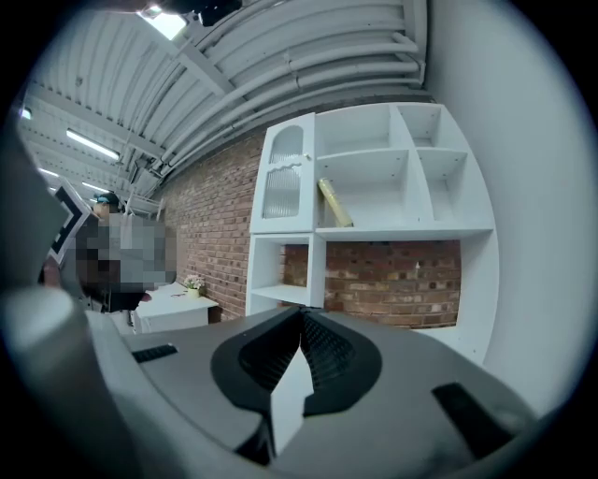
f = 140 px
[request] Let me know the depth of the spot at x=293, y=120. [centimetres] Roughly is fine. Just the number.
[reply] 64
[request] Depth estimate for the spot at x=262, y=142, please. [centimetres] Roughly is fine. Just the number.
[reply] 119
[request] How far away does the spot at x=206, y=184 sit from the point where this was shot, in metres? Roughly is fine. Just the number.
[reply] 1.44
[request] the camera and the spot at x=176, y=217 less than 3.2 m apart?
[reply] Yes
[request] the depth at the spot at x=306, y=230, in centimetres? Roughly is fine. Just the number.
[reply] 51
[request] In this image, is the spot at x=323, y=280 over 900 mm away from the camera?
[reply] No
